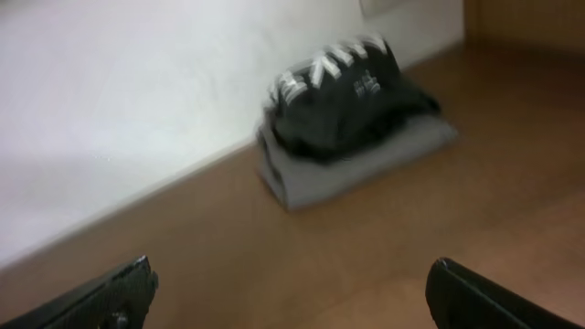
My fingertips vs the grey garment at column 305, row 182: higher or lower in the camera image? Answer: Lower.
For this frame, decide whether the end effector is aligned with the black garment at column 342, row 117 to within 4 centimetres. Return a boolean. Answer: False
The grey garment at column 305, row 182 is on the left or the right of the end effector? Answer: Right.
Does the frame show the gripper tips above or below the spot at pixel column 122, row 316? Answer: Above.
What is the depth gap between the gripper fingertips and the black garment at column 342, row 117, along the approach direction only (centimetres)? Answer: 33.4 centimetres.
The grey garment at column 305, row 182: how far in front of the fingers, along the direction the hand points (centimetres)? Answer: 29.3 centimetres.
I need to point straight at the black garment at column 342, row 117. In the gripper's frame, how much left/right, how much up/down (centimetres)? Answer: Right: 7.1 centimetres; down: 4.3 centimetres.
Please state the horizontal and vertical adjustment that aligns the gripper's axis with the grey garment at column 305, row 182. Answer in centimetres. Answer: Right: 2.0 centimetres; down: 12.4 centimetres.
